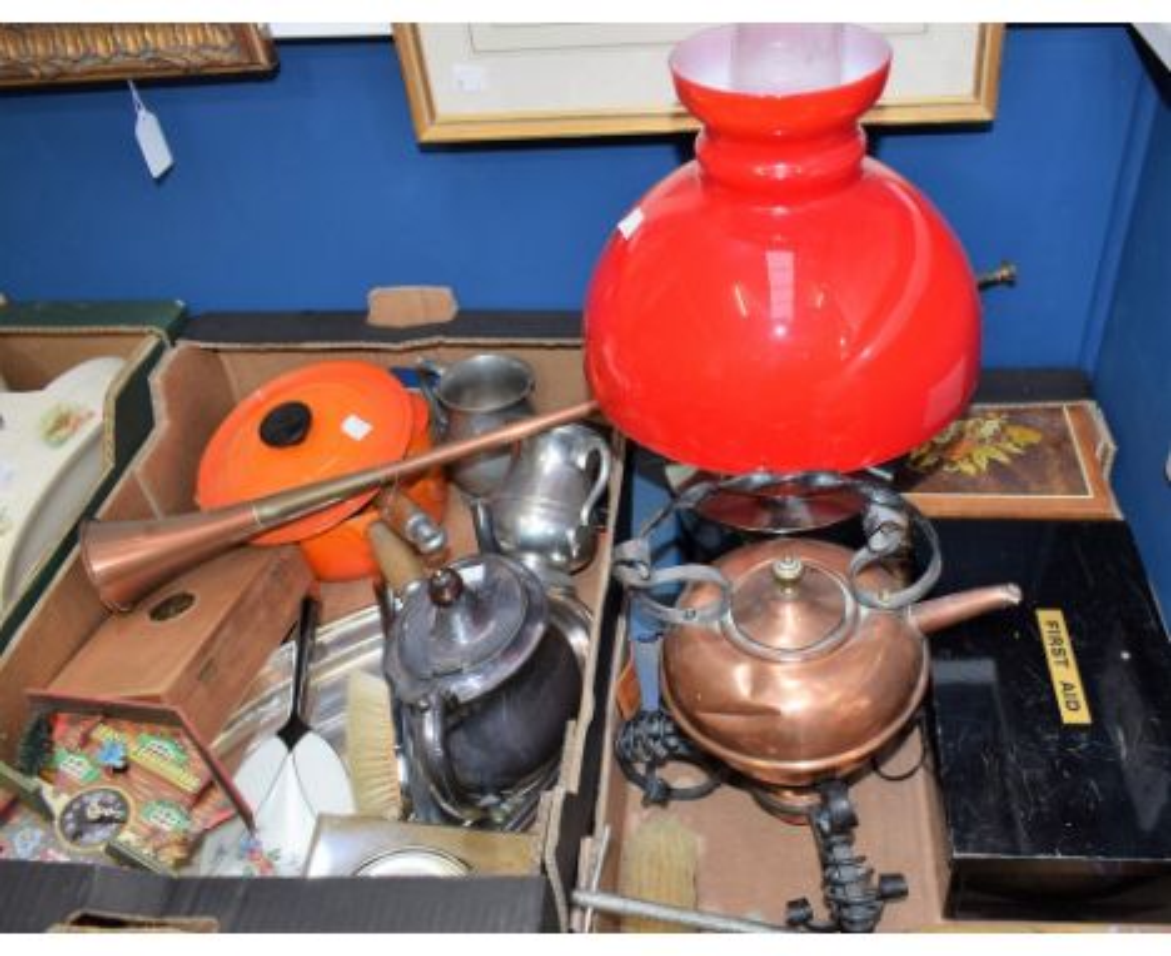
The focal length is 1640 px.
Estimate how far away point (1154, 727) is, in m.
1.239
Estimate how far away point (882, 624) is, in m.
1.198
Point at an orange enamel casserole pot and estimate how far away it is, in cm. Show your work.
Location: (316, 451)
Edge pixels: (198, 476), (429, 436)
Span in pixels = √((429 - 198)² + (476 - 436)²) = 234 px
Actual span ≈ 20.9 cm
Distance from the camera = focal length × actual span / span in pixels = 1640 × 20.9 / 234 = 146.5 cm
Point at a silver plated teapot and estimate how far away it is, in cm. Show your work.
Location: (479, 691)
Edge pixels: (479, 556), (481, 824)
Span in pixels = √((481 - 479)² + (824 - 556)²) = 268 px
Actual span ≈ 20.7 cm
Distance from the camera = focal length × actual span / span in pixels = 1640 × 20.7 / 268 = 126.7 cm
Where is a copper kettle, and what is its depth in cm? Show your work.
Location: (804, 659)
Edge pixels: (666, 696), (1019, 599)
Span in pixels = √((1019 - 666)² + (696 - 599)²) = 366 px
Actual span ≈ 26.5 cm
Distance from the camera = focal length × actual span / span in pixels = 1640 × 26.5 / 366 = 118.7 cm
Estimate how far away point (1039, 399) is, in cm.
150.3
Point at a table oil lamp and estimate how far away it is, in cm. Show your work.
Location: (796, 416)
Edge pixels: (781, 26), (796, 927)
Span in pixels = √((796 - 781)² + (927 - 26)²) = 901 px
Actual span ≈ 55.7 cm
Distance from the camera = focal length × actual span / span in pixels = 1640 × 55.7 / 901 = 101.4 cm
